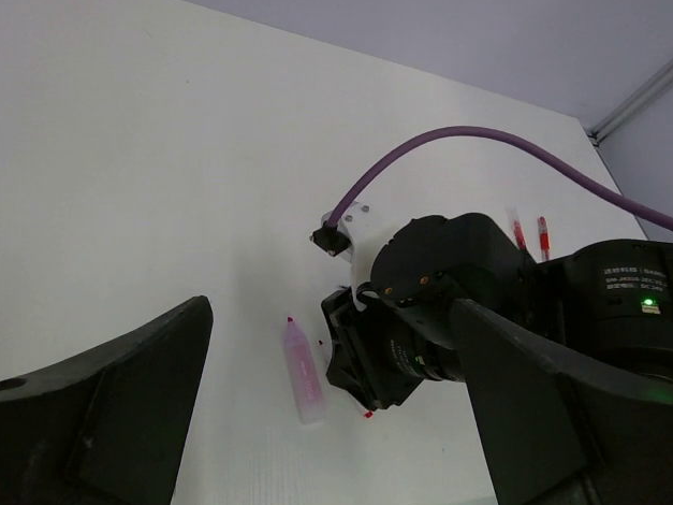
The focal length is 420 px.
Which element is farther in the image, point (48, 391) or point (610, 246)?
point (610, 246)

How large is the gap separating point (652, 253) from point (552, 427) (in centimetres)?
17.9

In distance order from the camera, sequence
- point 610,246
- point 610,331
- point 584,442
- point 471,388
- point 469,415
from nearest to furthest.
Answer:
point 584,442 → point 471,388 → point 610,331 → point 610,246 → point 469,415

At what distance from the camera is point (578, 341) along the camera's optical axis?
0.675ft

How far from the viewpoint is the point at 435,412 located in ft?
1.411

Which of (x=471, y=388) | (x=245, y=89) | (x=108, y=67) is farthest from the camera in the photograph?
(x=245, y=89)

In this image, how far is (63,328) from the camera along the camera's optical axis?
0.347 metres

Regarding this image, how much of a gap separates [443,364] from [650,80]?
3.170ft

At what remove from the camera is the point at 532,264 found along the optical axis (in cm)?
23.4

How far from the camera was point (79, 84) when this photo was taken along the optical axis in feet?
1.599

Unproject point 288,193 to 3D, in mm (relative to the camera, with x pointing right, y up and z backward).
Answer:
(-59, 71, -512)

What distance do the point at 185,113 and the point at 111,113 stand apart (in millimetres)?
83

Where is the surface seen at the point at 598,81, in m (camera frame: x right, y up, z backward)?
(0.553, 0.361, -0.872)

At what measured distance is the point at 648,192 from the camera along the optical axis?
0.885m

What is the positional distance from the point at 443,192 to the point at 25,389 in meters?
0.602

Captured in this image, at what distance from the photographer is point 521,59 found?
2.641 feet

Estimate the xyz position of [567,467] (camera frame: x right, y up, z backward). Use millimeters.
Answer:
(42, -39, -75)

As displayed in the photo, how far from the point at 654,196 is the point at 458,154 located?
0.509 metres

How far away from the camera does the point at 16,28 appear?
0.499 meters

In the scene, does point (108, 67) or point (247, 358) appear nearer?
point (247, 358)

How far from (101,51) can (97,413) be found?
587 mm

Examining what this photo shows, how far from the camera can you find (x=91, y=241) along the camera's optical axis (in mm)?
395

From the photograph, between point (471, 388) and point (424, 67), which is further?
point (424, 67)
